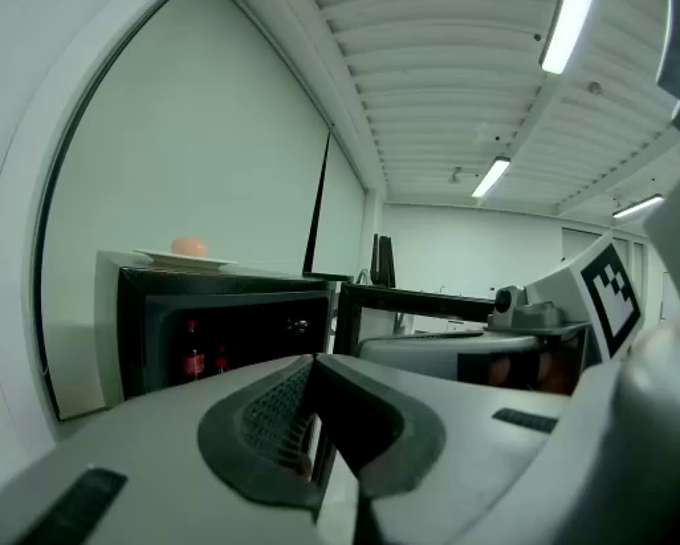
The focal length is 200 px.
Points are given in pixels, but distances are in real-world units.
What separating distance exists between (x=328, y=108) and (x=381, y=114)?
76.6cm

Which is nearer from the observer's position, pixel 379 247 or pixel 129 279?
pixel 129 279

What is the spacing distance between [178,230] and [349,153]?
7.901 ft

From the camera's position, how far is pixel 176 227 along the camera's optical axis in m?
0.625

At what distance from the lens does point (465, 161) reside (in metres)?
2.607

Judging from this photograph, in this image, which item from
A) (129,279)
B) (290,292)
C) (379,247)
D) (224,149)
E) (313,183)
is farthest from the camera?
(379,247)

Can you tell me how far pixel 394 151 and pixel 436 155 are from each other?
2.160ft

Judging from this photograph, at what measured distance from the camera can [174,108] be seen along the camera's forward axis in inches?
18.48

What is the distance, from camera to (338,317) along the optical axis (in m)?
0.413

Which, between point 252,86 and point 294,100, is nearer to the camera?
point 252,86

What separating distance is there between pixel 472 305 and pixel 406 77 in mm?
2214

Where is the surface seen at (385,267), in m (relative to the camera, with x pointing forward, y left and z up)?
(3.834, -0.867, 0.097)

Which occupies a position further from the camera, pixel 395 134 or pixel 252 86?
pixel 395 134

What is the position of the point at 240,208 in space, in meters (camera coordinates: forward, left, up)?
(0.947, 0.524, 0.336)

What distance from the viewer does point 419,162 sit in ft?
9.534

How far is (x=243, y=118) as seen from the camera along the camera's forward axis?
2.660 ft

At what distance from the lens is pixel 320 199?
6.217ft

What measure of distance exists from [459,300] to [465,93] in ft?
7.836

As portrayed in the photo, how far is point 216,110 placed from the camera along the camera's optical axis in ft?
2.136

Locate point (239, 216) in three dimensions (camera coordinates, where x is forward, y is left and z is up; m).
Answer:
(0.945, 0.528, 0.291)

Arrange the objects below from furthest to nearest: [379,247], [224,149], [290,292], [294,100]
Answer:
1. [379,247]
2. [294,100]
3. [224,149]
4. [290,292]

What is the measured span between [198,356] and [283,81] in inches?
65.79

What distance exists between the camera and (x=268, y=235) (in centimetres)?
121.1
